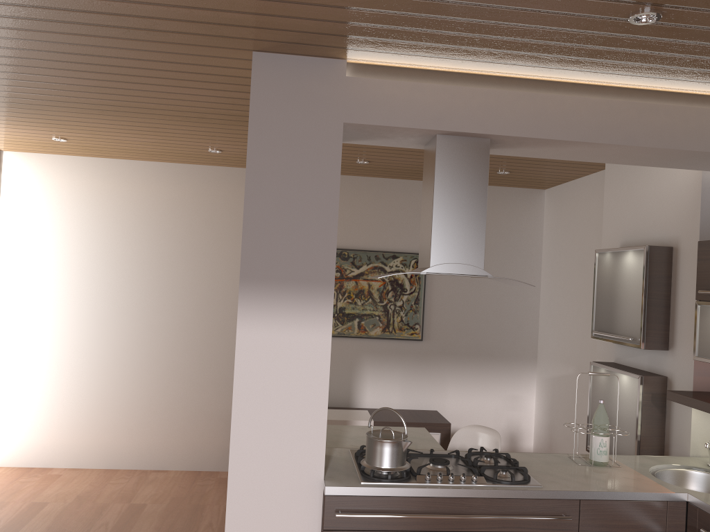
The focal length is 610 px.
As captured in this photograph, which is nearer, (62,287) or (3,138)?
(3,138)

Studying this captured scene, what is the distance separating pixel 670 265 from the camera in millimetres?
3551

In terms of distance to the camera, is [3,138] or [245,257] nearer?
[245,257]

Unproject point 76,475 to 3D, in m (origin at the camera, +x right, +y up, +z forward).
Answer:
(-2.32, -1.75, 5.13)

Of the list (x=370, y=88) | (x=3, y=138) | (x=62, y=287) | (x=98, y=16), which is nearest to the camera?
(x=98, y=16)

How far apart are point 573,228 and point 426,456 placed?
9.50 feet

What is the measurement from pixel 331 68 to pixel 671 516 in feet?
8.00

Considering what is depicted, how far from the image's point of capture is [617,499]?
2.66 m

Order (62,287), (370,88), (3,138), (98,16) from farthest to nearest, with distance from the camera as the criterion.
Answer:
(62,287)
(3,138)
(370,88)
(98,16)

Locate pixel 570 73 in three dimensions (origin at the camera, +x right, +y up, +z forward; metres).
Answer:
(0.93, 0.83, 2.66)

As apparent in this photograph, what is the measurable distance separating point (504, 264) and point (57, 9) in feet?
14.3

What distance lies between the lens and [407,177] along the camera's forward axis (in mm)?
5536

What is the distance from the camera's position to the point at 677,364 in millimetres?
3453

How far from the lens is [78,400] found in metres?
5.31

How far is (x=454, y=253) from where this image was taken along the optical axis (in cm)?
275

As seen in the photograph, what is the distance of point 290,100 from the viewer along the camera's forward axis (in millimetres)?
2611

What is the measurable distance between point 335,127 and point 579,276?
312 centimetres

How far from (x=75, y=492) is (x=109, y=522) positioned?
70 cm

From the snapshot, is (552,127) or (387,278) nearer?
(552,127)

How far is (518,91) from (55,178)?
4.22m

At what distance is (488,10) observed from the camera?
2088mm

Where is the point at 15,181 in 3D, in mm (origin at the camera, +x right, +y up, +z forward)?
(-2918, 724, 5287)

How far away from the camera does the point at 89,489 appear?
4.83 meters
